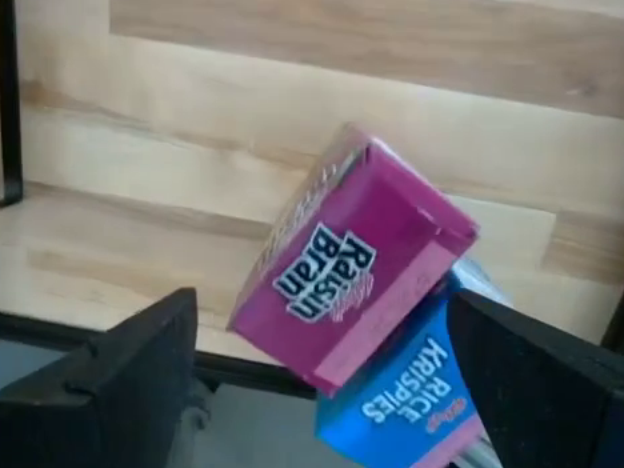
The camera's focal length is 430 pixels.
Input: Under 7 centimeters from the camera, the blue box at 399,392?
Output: No
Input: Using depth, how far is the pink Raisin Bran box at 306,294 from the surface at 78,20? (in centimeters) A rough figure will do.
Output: 20 centimeters
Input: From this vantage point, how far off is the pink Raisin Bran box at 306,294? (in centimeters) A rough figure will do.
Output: 13 centimeters
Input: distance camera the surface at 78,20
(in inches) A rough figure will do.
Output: 9 inches
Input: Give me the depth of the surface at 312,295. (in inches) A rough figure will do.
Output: 5 inches
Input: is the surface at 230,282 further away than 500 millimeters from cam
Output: No
